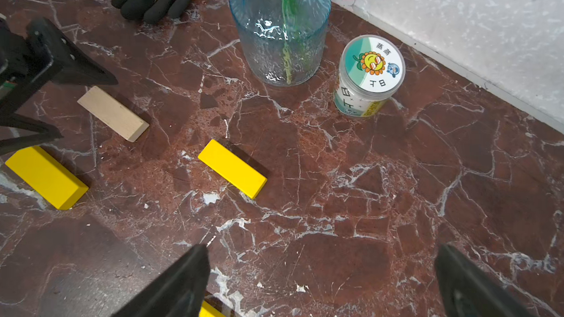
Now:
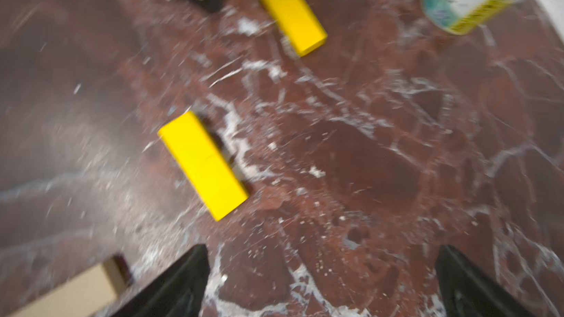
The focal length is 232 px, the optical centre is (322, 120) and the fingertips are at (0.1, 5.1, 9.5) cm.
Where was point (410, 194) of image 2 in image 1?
[383, 267]
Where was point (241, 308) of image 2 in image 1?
out of view
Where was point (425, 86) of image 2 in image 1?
[361, 169]
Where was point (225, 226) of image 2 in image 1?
out of view
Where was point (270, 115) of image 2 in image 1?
[250, 260]
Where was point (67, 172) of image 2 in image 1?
out of view
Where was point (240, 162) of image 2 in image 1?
[239, 312]
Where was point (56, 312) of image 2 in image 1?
out of view
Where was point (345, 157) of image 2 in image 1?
[320, 263]
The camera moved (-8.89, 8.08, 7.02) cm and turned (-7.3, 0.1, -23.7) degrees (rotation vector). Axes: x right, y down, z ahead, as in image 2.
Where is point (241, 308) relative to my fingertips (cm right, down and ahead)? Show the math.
Match in image 1: out of view, so can't triangulate
Depth by eye ≈ 20.9 cm
Right of the camera ≈ -7.3 cm
Down from the camera ≈ 15.8 cm
Offset = (right, down, depth) − fingertips = (-7.3, 15.8, 20.9) − (0.1, 5.1, 9.5) = (-7.4, 10.7, 11.4) cm
Is that point where the fingertips would close? no
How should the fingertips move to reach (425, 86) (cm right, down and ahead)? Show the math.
Match in image 1: (361, 169)
Lens distortion: small
Corrected for the turn = (361, 169) rotated by (7.3, -0.1, 23.7) degrees = (343, 151)
Disparity in x = 343 − 425 = -82 px
Pixels from centre = 343 − 322 = 21 px
Depth = (focal length × move right − pixels from centre × move ahead) ÷ disparity = (232 × (-8.89) − 21 × 7.02) ÷ (-82) = (-2062.48 − 147.42) ÷ (-82) = -2209.9 ÷ (-82) = 27.0 cm
Right of the camera ≈ 12.0 cm
Down from the camera ≈ -3.8 cm
Offset = (right, down, depth) − fingertips = (12.0, -3.8, 27.0) − (0.1, 5.1, 9.5) = (11.9, -8.9, 17.5) cm
Is that point where the fingertips would close? no
